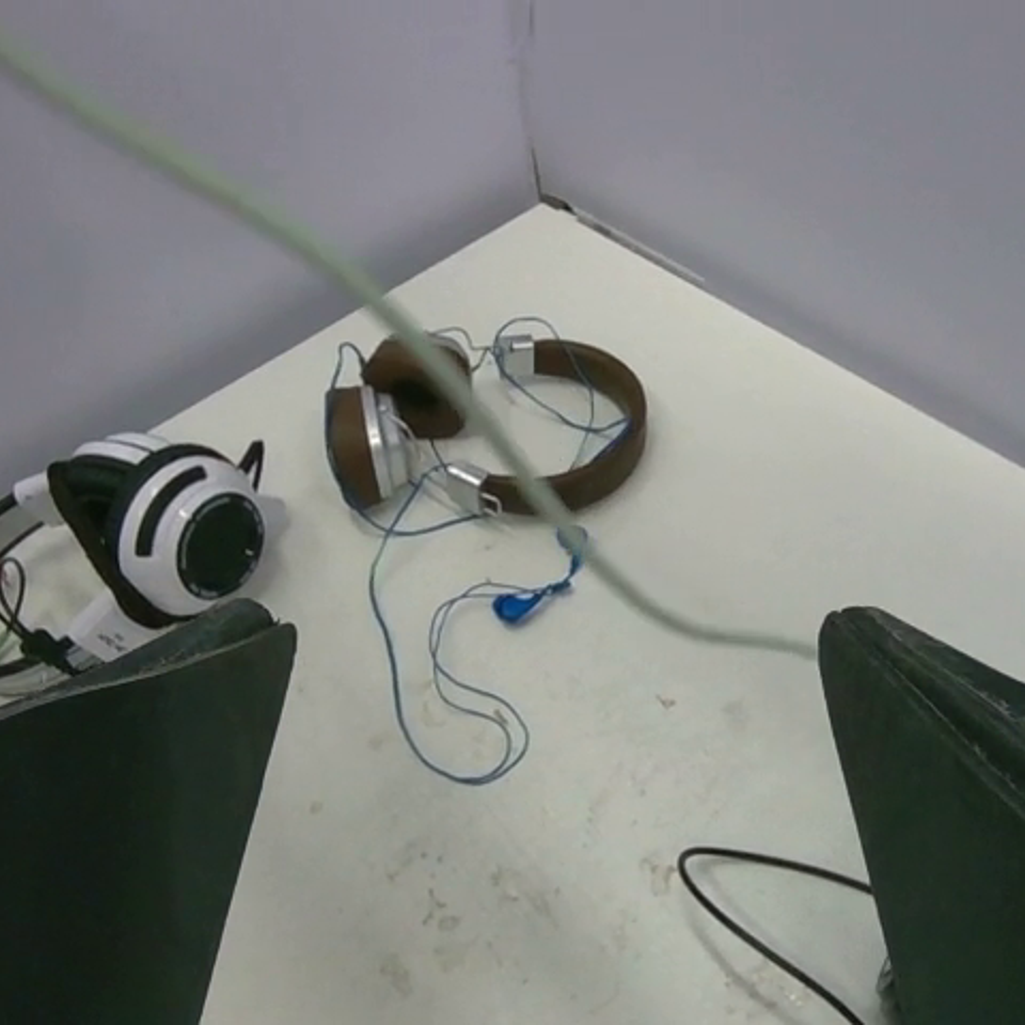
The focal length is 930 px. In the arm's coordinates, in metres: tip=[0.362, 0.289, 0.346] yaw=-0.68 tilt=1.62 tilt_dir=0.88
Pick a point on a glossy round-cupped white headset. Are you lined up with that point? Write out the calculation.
Glossy round-cupped white headset: at (165, 511)
Where the gripper would land if it went straight down: below the image
Error right in the image ≈ -0.256 m
Error up in the image ≈ 0.273 m
Image right, in the arm's axes = (cos(yaw), sin(yaw)) = (cos(-0.68), sin(-0.68)) = (0.778, -0.629)
Image up, in the arm's axes = (-sin(yaw), cos(yaw)) = (0.629, 0.778)
Move = error right × image right + error up × image up = -0.256 × (0.778, -0.629) + 0.273 × (0.629, 0.778) = (-0.027, 0.373) m
Goal = tip + move = (0.362, 0.289) + (-0.027, 0.373) = (0.335, 0.662) m
Distance to move = √((-0.027)² + 0.373²) = 0.374 m
Lined up (within 0.02 m)? 0.374 ≥ 0.02, so no
